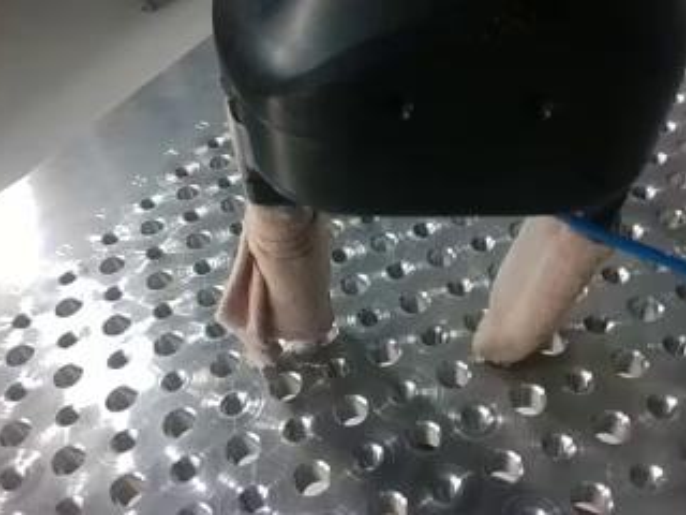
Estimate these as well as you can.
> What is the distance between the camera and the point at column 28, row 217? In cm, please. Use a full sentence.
Along the camera's viewing axis, the point at column 28, row 217 is 24.9 centimetres out.
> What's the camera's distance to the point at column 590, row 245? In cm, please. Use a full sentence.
From the lens, the point at column 590, row 245 is about 12.5 centimetres away.
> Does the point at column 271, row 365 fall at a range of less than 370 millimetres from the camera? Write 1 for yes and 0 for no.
1
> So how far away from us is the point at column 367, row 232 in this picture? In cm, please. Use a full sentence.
The point at column 367, row 232 lies at roughly 21.5 centimetres from the camera.
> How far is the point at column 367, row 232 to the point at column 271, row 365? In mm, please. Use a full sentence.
Measured point to point, the point at column 367, row 232 and the point at column 271, row 365 are 58 millimetres apart.
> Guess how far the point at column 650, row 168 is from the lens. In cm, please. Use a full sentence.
Along the camera's viewing axis, the point at column 650, row 168 is 21.8 centimetres out.
